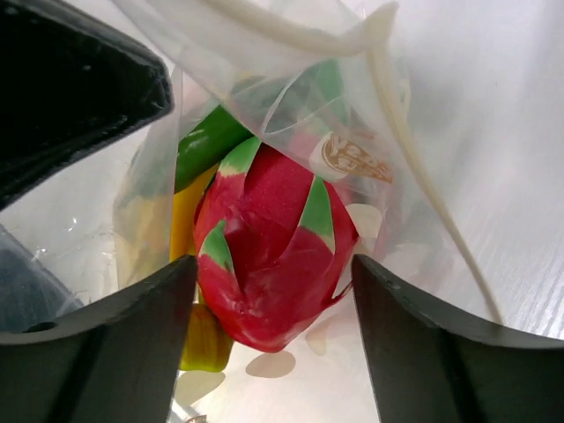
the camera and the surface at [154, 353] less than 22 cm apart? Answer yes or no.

Yes

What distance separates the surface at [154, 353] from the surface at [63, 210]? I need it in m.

0.361 m

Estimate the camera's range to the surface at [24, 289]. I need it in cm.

39.2 cm

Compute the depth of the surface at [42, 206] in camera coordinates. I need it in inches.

16.2 in

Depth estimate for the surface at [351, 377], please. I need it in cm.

22.6 cm

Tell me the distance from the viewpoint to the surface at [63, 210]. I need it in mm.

390 mm

